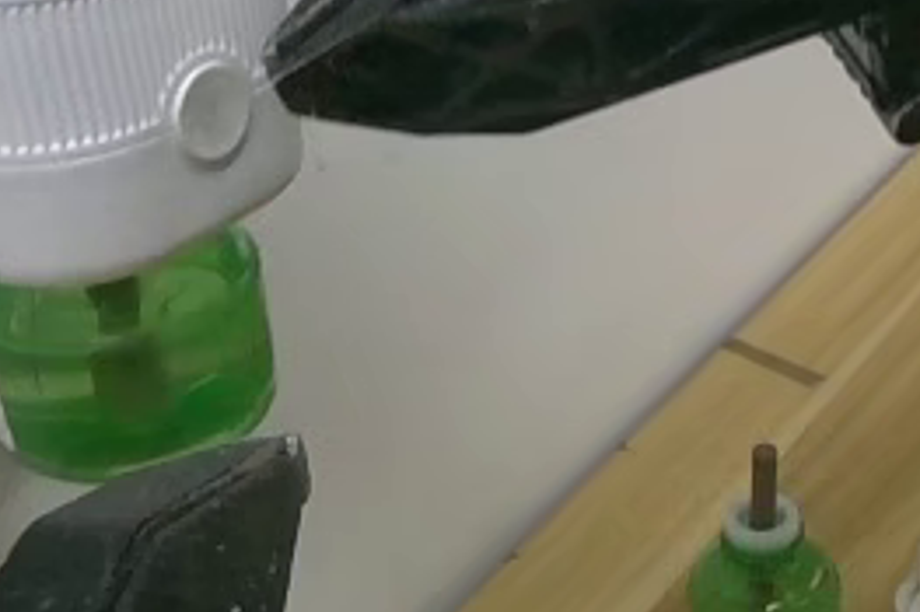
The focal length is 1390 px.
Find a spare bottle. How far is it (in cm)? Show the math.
Position in the image: (760, 603)
Edges: (690, 570), (837, 570)
Span in the image = 837 - 690 = 147 px
Real span ≈ 4.3 cm
Depth = focal length * real span / span in the image = 1390 * 4.3 / 147 = 40.7 cm
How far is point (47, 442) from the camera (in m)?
0.201
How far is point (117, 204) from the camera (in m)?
0.173
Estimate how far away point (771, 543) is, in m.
0.392
